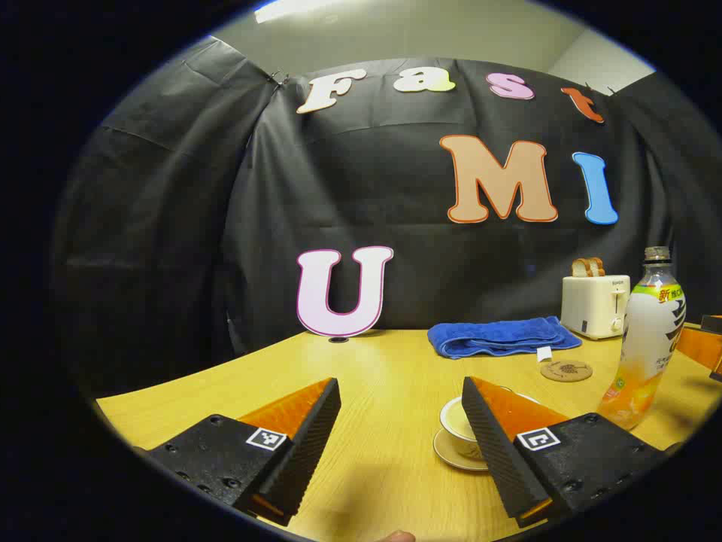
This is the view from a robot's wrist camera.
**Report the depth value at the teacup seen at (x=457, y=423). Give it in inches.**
About 4.8 inches from the camera.

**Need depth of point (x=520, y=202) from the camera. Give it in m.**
0.557 meters, roughly.

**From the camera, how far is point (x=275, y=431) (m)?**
The depth is 0.075 meters.

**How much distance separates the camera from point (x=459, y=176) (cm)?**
Approximately 60.0 centimeters.

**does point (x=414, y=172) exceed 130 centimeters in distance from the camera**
no

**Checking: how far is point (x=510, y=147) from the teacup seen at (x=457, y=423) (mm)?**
Straight line: 831 millimeters.

